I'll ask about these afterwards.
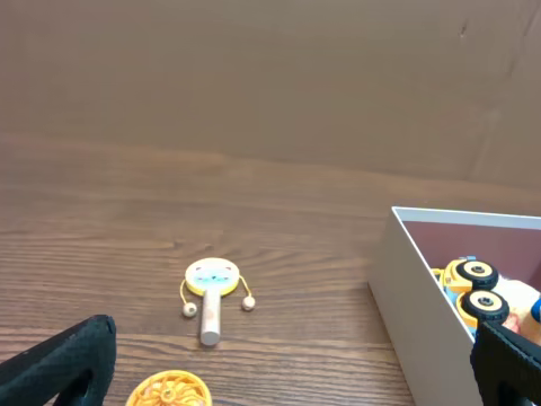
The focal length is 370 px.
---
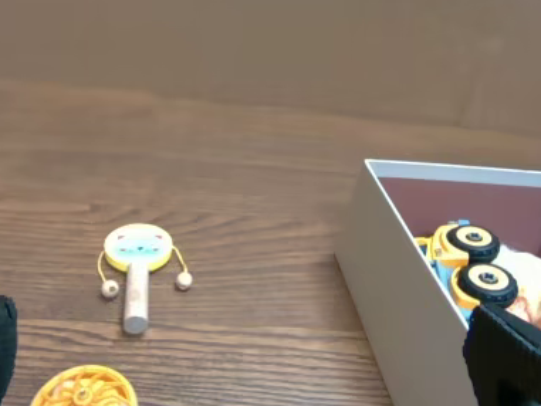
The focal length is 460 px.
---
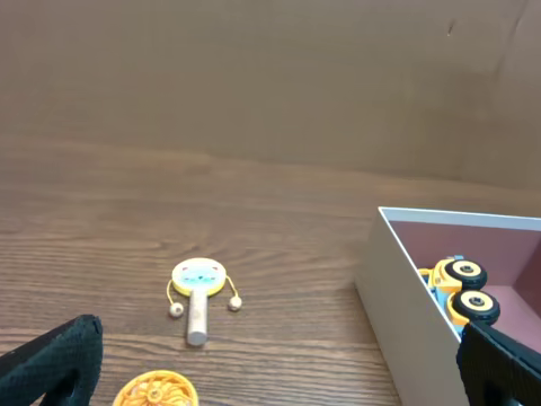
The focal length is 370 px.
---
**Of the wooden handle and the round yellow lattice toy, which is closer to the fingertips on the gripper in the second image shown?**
round yellow lattice toy

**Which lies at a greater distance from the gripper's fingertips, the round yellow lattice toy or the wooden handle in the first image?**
wooden handle

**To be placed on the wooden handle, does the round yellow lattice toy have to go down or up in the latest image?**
up

